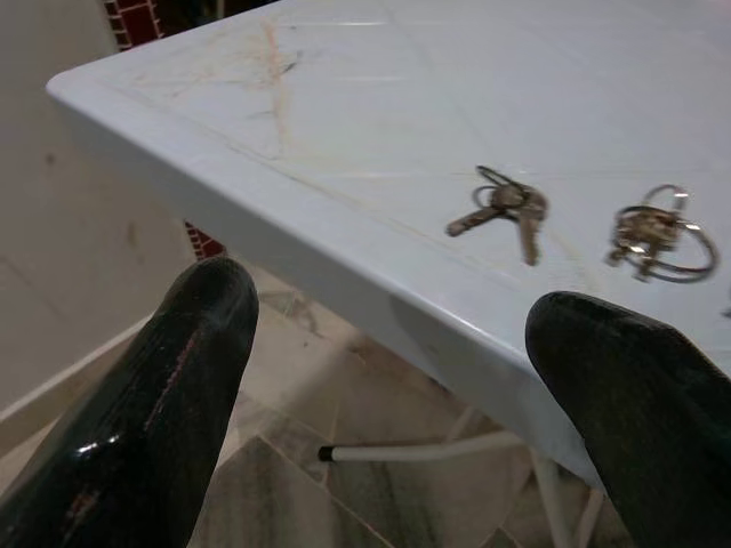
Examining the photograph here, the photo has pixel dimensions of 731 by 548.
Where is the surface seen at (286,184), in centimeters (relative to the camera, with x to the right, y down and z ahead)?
(-4.0, -4.6, 23.0)

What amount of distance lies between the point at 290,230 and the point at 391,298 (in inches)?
2.29

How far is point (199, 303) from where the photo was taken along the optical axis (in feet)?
0.257

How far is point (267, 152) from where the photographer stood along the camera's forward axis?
251 millimetres

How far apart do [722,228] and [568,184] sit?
6.8cm

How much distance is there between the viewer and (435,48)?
1.165 ft

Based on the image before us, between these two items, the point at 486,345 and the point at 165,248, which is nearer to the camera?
the point at 486,345

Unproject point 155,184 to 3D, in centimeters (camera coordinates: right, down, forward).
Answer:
(-12.6, -5.5, 27.6)

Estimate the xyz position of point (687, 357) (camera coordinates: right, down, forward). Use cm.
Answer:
(4.7, 1.2, 6.7)

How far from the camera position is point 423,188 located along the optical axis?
227 millimetres

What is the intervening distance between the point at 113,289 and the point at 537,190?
0.864 metres

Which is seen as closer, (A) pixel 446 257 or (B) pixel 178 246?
(A) pixel 446 257

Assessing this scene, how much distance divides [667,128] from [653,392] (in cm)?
26.8

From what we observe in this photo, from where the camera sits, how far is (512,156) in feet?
0.807

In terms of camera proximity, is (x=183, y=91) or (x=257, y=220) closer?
(x=257, y=220)

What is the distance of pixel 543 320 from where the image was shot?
10.0cm

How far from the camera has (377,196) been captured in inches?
8.77

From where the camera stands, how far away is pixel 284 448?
0.869 metres

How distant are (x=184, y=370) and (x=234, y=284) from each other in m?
0.030

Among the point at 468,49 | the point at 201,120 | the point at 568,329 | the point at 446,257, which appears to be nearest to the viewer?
the point at 568,329

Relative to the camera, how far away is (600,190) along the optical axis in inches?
8.84

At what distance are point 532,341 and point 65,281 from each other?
906mm

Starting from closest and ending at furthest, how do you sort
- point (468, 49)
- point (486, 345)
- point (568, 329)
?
point (568, 329)
point (486, 345)
point (468, 49)
